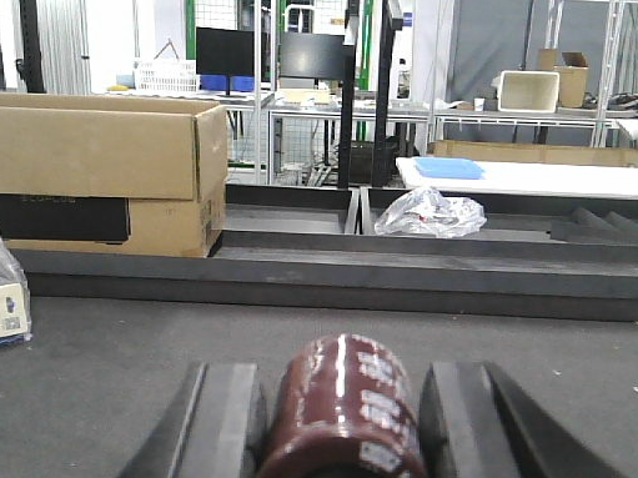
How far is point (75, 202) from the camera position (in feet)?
3.121

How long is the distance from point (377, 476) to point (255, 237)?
1.073 metres

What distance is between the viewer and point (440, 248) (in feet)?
3.773

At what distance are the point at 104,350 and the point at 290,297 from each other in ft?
0.905

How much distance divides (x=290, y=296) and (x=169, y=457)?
868 millimetres

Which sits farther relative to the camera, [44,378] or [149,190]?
[149,190]

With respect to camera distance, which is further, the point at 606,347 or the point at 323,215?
the point at 323,215

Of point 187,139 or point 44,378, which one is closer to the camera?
point 44,378

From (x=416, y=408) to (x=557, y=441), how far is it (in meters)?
0.633

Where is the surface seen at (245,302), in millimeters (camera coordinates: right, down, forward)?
(-114, 99, 959)

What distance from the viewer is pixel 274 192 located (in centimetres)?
167.6

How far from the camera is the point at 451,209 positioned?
1540mm

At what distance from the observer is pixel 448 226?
148.0cm

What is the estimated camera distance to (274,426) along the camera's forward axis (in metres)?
0.102

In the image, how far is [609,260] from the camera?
1.135 metres

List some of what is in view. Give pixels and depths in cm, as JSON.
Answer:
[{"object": "cardboard box", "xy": [93, 167], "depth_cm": 92.7}, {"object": "cylindrical capacitor", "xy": [346, 461], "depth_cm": 9.3}]

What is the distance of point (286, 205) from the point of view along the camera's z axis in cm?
172.6

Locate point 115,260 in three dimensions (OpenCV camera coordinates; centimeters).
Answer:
(-30.6, 3.2, 94.4)
